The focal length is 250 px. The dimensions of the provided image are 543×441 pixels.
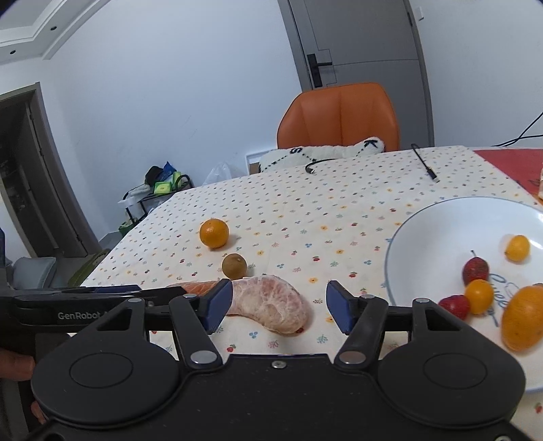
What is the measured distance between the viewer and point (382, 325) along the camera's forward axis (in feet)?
0.235

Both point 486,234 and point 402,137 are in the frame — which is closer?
point 486,234

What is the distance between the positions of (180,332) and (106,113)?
95.19 inches

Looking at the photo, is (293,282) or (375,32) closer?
(293,282)

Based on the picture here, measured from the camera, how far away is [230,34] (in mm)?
1342

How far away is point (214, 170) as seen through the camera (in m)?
1.626

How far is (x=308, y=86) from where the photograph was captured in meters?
1.475

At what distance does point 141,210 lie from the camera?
1.985 metres

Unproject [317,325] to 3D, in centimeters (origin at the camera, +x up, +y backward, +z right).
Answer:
(-7.8, -18.2, 3.0)

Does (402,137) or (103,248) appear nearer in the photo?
(402,137)

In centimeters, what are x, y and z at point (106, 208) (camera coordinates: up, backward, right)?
(15.7, -221.4, -181.8)

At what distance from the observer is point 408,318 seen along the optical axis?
0.079m

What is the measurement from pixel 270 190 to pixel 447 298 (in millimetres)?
357

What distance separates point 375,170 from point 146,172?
1.913 meters

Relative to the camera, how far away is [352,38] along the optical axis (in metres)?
1.260

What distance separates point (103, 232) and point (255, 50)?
2.402m

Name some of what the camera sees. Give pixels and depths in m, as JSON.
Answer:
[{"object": "white bowl", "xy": [424, 231], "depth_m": 0.200}]

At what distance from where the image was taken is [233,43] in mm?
1375
